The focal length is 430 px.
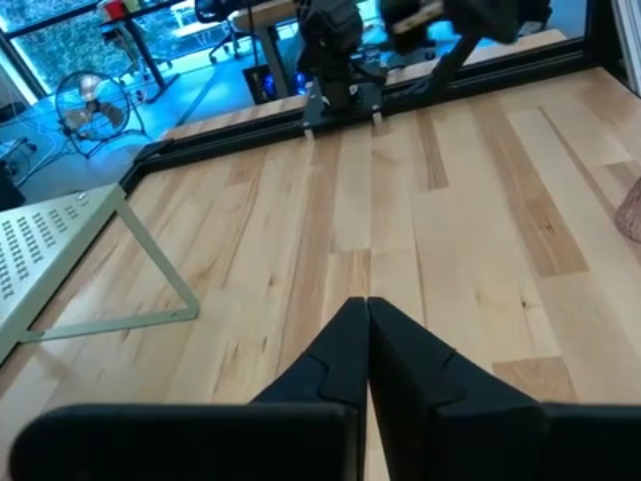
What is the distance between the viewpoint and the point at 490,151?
0.517 meters

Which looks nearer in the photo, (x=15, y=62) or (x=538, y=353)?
(x=538, y=353)

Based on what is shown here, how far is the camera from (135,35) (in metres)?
4.468

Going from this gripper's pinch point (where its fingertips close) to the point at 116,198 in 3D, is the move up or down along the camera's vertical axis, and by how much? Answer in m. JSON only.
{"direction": "up", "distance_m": 0.055}

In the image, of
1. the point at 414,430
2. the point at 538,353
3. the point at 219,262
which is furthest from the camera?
the point at 219,262

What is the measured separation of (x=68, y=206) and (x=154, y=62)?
4.867m

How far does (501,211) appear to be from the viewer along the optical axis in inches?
16.90

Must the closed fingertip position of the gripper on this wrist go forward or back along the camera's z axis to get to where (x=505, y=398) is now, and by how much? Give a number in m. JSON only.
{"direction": "back", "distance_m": 0.051}

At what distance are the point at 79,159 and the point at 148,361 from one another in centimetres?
409.4

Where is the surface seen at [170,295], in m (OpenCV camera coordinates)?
(-0.168, 0.062, 0.487)

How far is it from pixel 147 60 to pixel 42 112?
117.1 cm

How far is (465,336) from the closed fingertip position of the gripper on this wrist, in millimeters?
251

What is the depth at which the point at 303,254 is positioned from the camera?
472 millimetres

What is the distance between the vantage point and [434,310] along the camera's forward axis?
36.1 cm

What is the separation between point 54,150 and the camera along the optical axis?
4.155 meters

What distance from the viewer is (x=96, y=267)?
0.584m

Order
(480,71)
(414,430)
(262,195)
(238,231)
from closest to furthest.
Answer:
(414,430)
(238,231)
(262,195)
(480,71)

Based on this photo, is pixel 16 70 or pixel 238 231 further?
pixel 16 70

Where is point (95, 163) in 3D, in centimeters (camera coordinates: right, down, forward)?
(-192.6, -65.7, 372.4)

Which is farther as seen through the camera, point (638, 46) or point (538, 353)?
point (638, 46)

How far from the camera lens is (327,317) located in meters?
0.391

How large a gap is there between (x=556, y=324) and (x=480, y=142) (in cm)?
29.2

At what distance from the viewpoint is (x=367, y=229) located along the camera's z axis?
473 mm

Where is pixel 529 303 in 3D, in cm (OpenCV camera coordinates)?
(16.6, 5.0, 33.8)

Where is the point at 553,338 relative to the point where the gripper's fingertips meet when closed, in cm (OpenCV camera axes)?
(15.7, 5.1, 19.9)

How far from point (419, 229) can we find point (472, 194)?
0.242 ft

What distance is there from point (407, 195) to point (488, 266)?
0.146m
